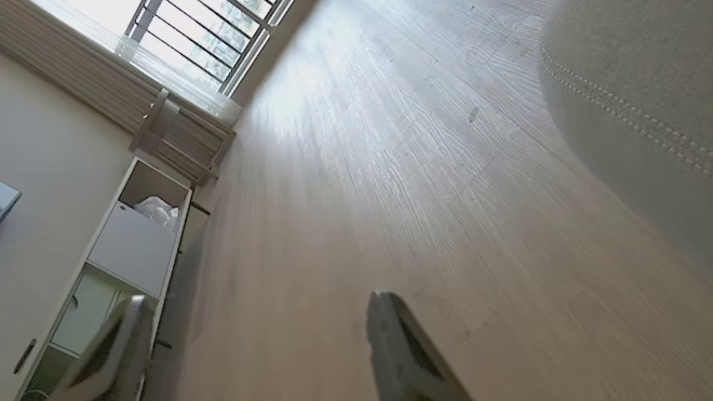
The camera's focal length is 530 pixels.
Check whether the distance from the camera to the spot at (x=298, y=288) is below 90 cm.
No

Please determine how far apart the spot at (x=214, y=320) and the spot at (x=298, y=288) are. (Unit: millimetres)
Roughly 579 mm

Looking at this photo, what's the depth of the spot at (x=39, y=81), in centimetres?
Roughly 319.7 cm

